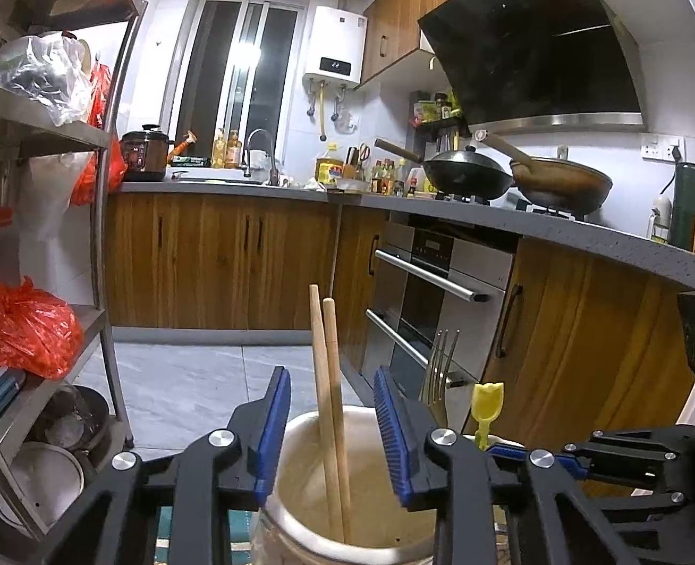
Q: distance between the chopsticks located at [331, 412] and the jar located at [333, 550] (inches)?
2.4 inches

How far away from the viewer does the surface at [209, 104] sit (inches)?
69.3 inches

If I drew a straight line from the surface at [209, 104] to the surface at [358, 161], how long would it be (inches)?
41.3 inches

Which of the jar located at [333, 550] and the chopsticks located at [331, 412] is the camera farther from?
the chopsticks

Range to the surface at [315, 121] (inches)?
74.3 inches

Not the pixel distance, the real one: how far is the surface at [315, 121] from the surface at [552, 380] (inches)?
75.9 inches

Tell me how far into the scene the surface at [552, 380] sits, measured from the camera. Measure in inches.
18.6 inches

